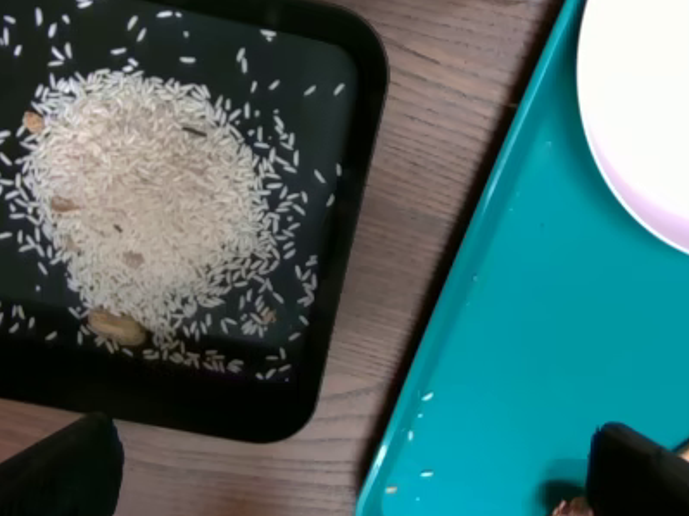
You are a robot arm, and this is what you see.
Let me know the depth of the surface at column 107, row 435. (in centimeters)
Roughly 9.3 cm from the viewpoint.
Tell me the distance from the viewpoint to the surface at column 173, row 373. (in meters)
I'd say 0.280 m.
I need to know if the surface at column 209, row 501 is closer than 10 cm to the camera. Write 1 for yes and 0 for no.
0
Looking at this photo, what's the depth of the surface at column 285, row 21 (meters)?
Looks like 0.236 m.
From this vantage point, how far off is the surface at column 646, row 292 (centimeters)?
I'd say 27.4 cm.
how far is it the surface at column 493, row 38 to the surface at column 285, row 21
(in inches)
approx 3.6 in
